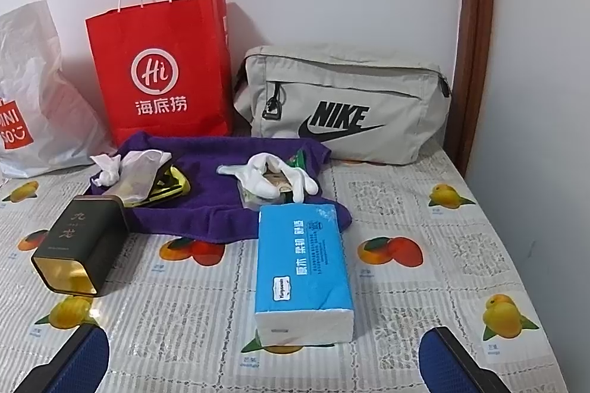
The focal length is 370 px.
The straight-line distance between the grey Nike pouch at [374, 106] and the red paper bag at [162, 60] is thirty-six centimetres.
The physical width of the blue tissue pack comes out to eight centimetres.
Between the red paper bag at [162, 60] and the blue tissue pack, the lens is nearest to the blue tissue pack.
